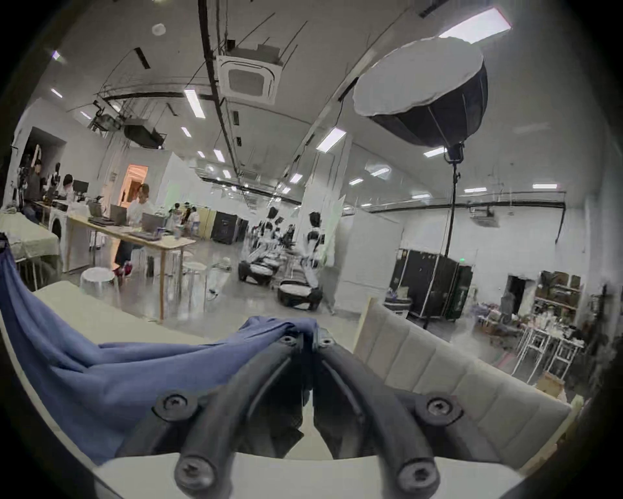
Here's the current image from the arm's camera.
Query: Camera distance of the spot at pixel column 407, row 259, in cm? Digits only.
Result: 408.3
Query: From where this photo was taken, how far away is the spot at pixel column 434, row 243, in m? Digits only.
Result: 5.885
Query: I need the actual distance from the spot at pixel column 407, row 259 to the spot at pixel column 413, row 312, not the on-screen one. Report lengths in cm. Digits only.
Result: 126.8
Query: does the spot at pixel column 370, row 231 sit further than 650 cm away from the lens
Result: No
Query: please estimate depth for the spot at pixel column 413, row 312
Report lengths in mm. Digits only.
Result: 3476
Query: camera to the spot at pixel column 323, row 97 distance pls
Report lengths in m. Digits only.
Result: 3.989
